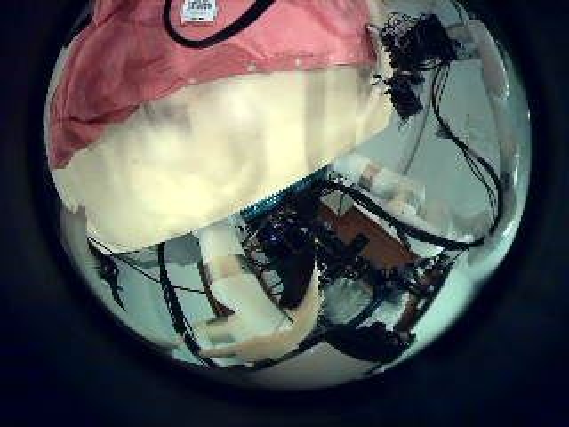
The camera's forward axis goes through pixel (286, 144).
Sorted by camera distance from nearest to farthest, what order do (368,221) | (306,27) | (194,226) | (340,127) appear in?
(306,27), (194,226), (340,127), (368,221)

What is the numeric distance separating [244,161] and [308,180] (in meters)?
0.277

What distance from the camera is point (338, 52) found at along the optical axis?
225 millimetres

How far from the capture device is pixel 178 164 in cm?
16.4

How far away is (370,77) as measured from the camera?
0.338 m

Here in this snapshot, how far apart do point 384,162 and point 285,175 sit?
3.910 ft

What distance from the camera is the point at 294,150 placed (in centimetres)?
28.0

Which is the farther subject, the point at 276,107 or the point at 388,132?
the point at 388,132

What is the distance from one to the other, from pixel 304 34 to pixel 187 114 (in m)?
0.214

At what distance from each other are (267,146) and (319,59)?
180mm

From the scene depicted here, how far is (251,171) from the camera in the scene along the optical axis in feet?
0.796

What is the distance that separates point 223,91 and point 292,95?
0.376 feet

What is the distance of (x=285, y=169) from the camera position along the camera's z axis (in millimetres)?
289

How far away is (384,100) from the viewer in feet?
1.479

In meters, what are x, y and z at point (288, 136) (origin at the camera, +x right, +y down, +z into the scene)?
(0.004, -0.016, 0.258)

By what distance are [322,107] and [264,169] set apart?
0.581 ft

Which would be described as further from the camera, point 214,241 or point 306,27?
point 214,241

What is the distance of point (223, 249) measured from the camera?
0.203 metres

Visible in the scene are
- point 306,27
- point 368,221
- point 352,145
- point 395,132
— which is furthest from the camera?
point 368,221

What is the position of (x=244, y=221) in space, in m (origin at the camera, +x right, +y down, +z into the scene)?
(-0.122, 0.224, 0.347)

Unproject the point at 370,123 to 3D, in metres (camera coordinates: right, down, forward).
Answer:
(0.308, -0.075, 0.440)

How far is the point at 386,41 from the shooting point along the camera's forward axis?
0.217 metres

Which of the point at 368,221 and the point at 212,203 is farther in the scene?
the point at 368,221
